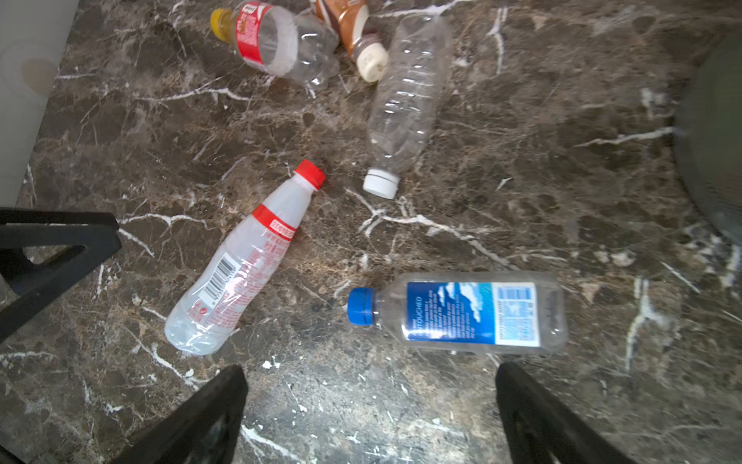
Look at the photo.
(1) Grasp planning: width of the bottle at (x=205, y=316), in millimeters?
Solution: 55mm.
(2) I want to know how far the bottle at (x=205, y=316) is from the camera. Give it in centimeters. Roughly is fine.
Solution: 24cm.
